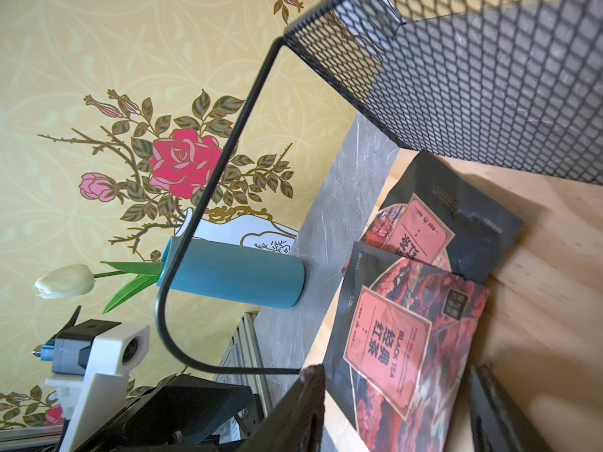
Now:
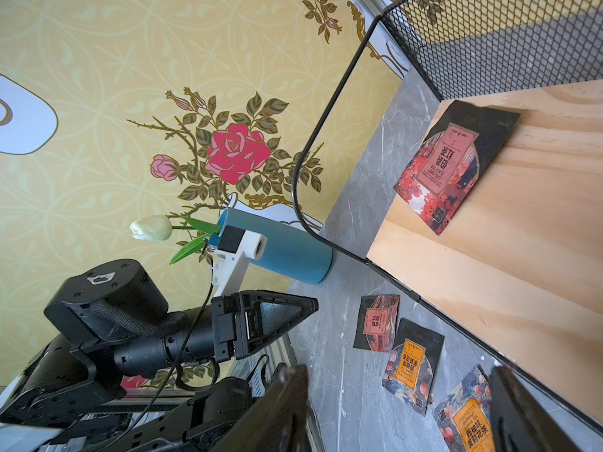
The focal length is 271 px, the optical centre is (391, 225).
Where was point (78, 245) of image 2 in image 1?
[2, 284]
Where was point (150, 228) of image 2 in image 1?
[60, 285]
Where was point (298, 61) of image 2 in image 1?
[251, 48]
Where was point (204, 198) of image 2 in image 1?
[153, 218]
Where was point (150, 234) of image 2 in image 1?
[62, 291]
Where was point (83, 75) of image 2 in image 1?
out of view
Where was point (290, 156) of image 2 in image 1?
[253, 162]
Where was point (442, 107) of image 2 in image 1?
[403, 159]
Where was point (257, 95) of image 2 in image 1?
[203, 93]
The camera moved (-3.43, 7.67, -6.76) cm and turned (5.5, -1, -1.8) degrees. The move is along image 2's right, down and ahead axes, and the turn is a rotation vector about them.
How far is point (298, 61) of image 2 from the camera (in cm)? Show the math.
Match in image 1: (251, 48)
Lens distortion: small, but non-square pixels can throw off triangulation
Estimated depth: about 60.7 cm
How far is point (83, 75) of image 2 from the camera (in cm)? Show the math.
Match in image 1: out of view, so can't triangulate
Estimated depth: about 44.2 cm
